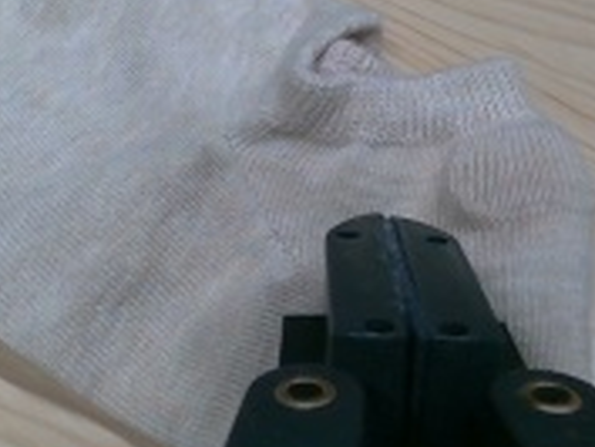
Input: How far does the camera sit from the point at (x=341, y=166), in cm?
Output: 10.7 centimetres.
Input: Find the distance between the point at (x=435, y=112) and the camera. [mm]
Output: 111 millimetres.
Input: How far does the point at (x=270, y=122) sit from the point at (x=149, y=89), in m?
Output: 0.020 metres.
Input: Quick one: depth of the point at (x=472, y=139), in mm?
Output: 109 millimetres.
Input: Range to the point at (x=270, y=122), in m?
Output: 0.109 metres.
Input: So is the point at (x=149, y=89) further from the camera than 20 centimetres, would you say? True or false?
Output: False.
